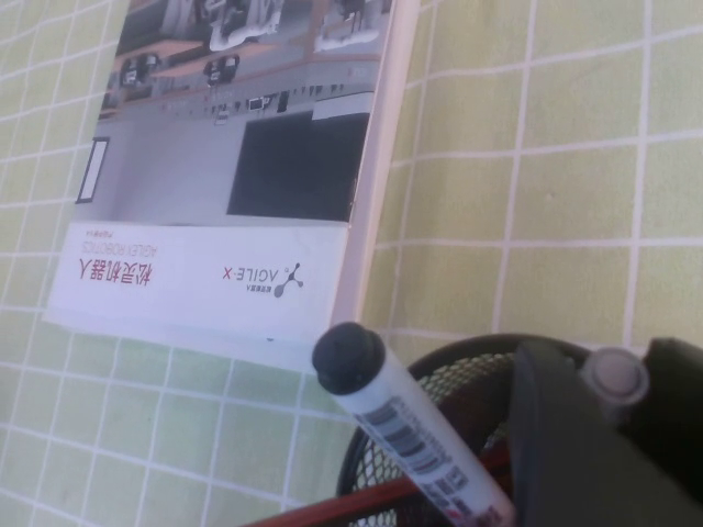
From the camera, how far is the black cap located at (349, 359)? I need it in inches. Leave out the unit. 5.2
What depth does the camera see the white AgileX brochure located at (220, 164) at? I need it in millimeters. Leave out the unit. 342
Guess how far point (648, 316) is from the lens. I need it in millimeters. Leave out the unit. 232
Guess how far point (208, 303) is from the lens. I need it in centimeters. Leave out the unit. 32.2
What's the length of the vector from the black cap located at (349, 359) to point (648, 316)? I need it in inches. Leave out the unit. 5.7
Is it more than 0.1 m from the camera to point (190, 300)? Yes
